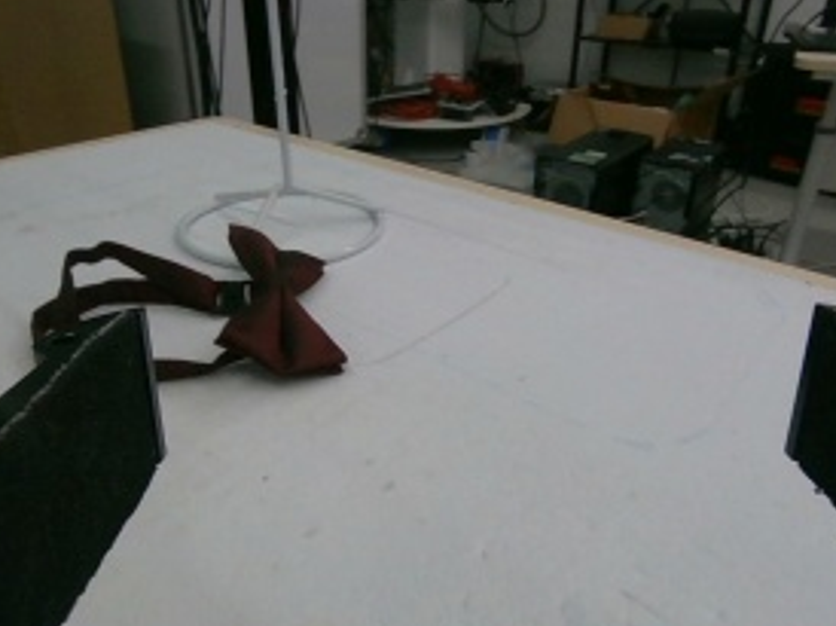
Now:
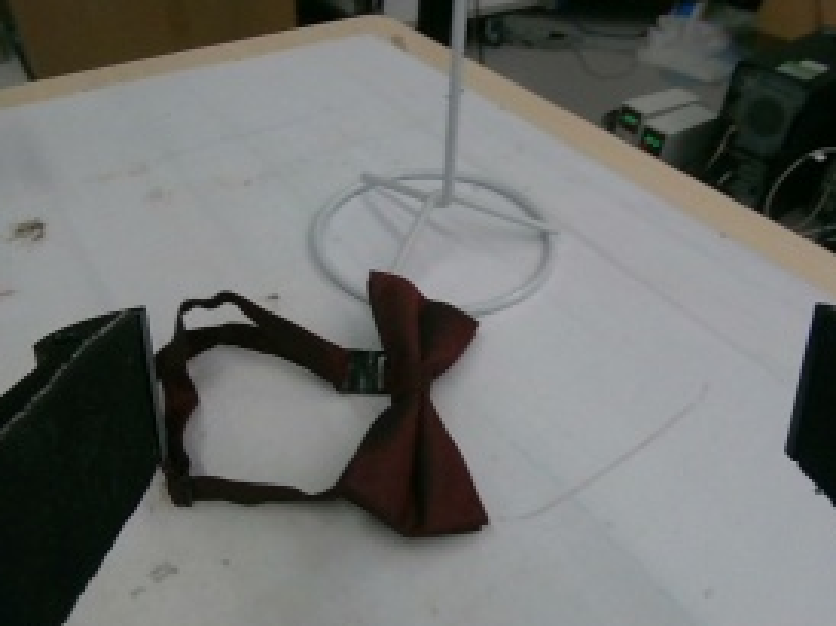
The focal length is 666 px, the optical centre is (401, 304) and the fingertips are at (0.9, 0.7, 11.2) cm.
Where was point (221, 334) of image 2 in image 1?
[103, 292]
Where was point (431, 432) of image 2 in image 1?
[292, 309]
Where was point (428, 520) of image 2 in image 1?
[297, 361]
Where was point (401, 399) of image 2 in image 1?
[265, 293]
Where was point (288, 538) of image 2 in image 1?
[182, 400]
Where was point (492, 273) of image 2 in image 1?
[332, 240]
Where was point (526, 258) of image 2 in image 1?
[359, 230]
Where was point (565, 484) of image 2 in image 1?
[407, 341]
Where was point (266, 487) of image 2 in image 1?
[159, 365]
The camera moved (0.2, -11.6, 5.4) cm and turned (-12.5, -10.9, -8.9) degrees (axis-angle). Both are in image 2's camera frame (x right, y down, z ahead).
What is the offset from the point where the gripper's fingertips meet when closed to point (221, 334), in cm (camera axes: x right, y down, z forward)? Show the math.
Same point in image 1: (103, 292)
Lens distortion: small
Corrected for the turn = (103, 292) rotated by (12.5, 10.9, 8.9) degrees = (254, 114)
Shift in y = 114 − 334 = -220 px
Pixels from centre = 114 − 304 = -190 px
Depth = (focal length × move down − pixels from centre × move ahead) / shift = (666 × (-11.6) − (-190) × 5.4) / (-220) = (-7725.6 − (-1026)) / (-220) = -6699.6 / (-220) = 30.5 cm
Right of the camera = (x − centre x) × depth / focal length = (221 − 401) × 30.5 / 666 = -8.2 cm
Down from the camera = (y − centre y) × depth / focal length = (334 − 304) × 30.5 / 666 = 1.4 cm
From the fingertips = (right, down, depth) − fingertips = (-8.2, 1.4, 30.5) − (0.9, 0.7, 11.2) = (-9.1, 0.7, 19.3) cm
Between the fingers? no
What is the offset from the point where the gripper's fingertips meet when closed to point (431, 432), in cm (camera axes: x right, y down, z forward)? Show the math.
Same point in image 1: (292, 309)
Lens distortion: small
Corrected for the turn = (292, 309) rotated by (12.5, 10.9, 8.9) degrees = (431, 155)
Shift in y = 155 − 432 = -277 px
Pixels from centre = 155 − 304 = -149 px
Depth = (focal length × move down − pixels from centre × move ahead) / shift = (666 × (-11.6) − (-149) × 5.4) / (-277) = (-7725.6 − (-804.6)) / (-277) = -6921 / (-277) = 25.0 cm
Right of the camera = (x − centre x) × depth / focal length = (431 − 401) × 25.0 / 666 = 1.1 cm
Down from the camera = (y − centre y) × depth / focal length = (432 − 304) × 25.0 / 666 = 4.8 cm
From the fingertips = (right, down, depth) − fingertips = (1.1, 4.8, 25.0) − (0.9, 0.7, 11.2) = (0.2, 4.1, 13.8) cm
Between the fingers? no
